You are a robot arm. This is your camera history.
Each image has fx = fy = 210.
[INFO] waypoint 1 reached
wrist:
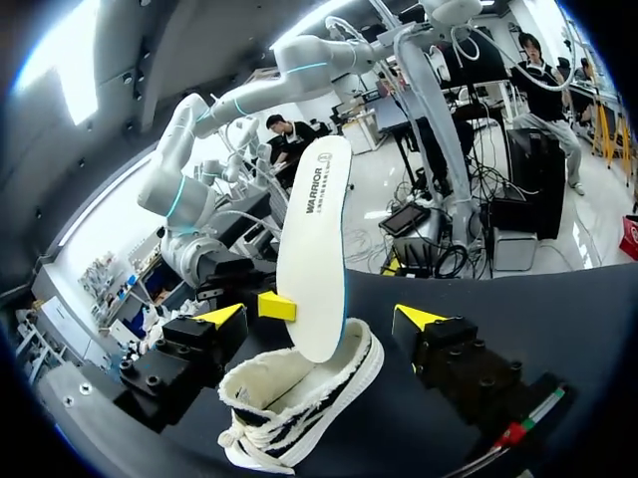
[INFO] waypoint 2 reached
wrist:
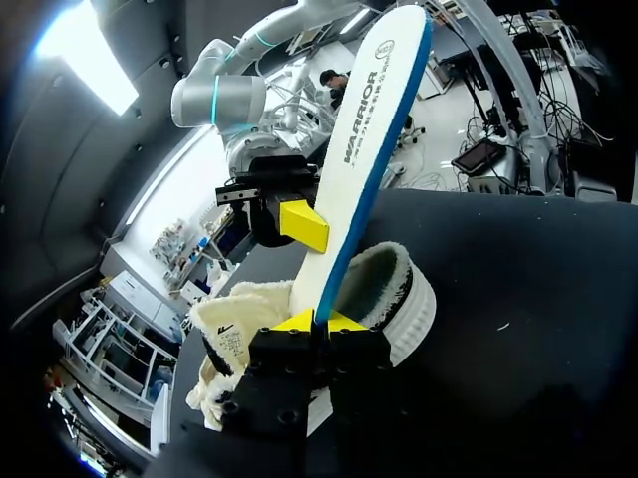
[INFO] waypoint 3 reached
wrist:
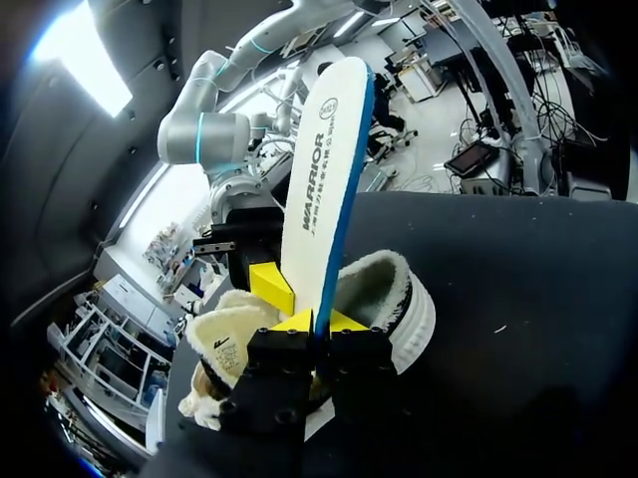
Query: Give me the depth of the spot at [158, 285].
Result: 11.6 feet
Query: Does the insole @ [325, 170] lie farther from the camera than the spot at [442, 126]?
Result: No
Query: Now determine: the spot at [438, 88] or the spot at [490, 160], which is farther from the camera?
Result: The spot at [438, 88]
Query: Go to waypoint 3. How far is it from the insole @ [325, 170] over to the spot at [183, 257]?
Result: 16.3 feet
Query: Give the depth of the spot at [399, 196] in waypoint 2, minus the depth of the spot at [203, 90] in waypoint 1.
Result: -10.2 feet
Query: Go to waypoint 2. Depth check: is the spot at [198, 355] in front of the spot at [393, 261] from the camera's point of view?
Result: No
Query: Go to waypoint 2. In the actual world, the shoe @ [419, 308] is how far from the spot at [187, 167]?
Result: 16.2 feet
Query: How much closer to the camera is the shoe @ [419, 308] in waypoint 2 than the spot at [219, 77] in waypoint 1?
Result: 10.8 feet
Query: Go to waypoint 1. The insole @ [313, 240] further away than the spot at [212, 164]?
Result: No
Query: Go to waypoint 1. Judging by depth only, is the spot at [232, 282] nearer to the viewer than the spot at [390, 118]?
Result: Yes
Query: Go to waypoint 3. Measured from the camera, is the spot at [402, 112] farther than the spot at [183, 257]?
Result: No
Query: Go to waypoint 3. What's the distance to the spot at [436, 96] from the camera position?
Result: 9.1 feet
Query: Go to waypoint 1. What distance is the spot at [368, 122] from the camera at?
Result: 12.0 feet
